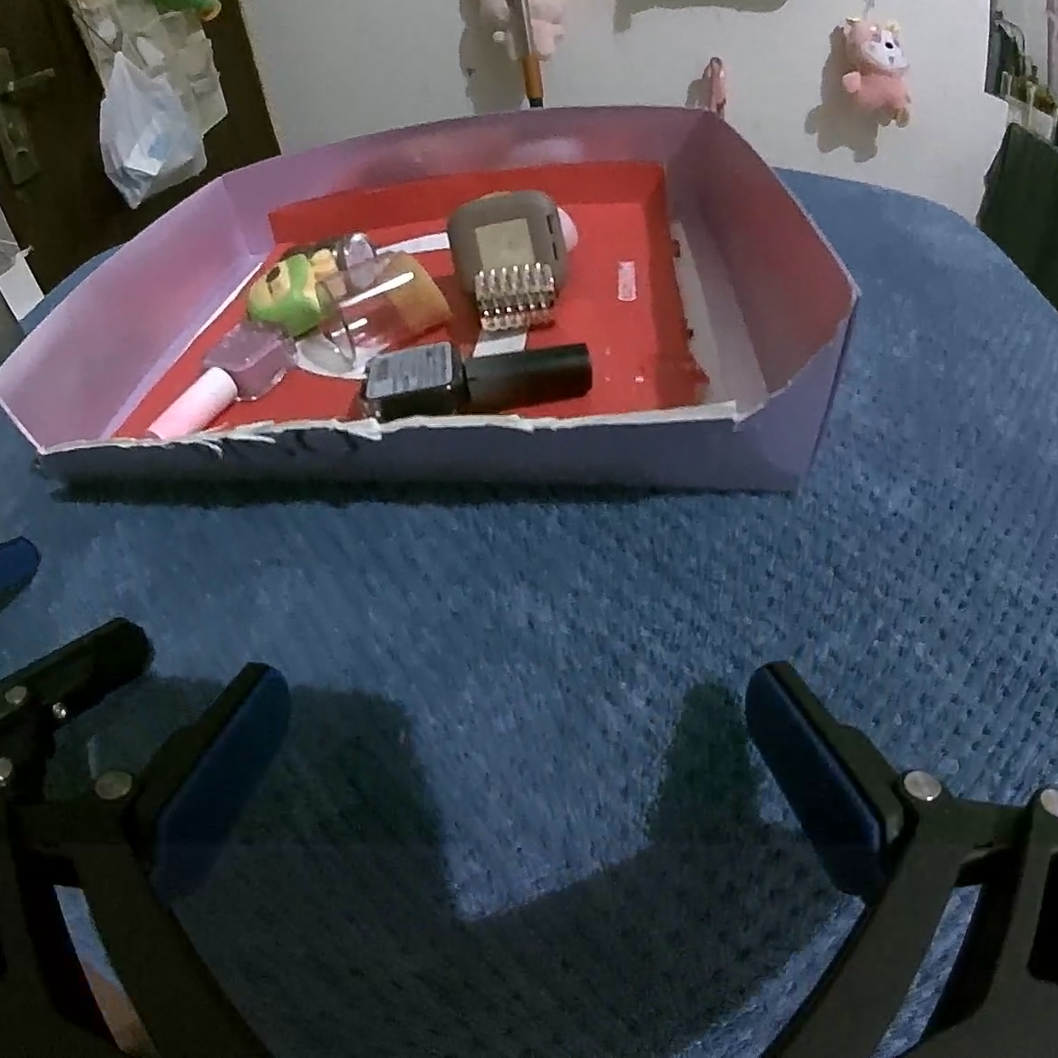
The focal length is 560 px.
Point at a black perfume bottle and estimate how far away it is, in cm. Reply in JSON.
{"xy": [425, 380], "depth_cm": 17.1}
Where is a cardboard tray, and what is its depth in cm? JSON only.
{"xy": [768, 298], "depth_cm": 17.1}
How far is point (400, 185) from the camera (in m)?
0.29
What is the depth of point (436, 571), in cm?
15.3
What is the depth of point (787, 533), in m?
0.14
